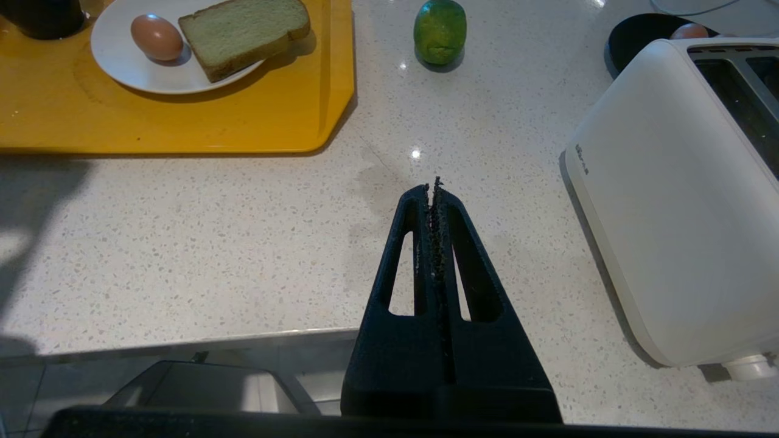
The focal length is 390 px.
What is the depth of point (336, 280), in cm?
33.4
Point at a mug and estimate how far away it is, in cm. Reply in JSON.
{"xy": [47, 19], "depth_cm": 43.0}
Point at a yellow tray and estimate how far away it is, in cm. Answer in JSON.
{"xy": [71, 113], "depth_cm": 40.1}
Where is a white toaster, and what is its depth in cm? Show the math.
Location: (672, 152)
Endpoints: (671, 41), (671, 365)
Size in pixels = 365 - 41 = 324 px
Actual size ~ 23.8 cm
Distance from the camera = focal length * actual size / size in pixels = 390 * 23.8 / 324 = 28.6 cm
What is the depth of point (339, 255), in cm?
34.0
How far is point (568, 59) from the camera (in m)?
0.478
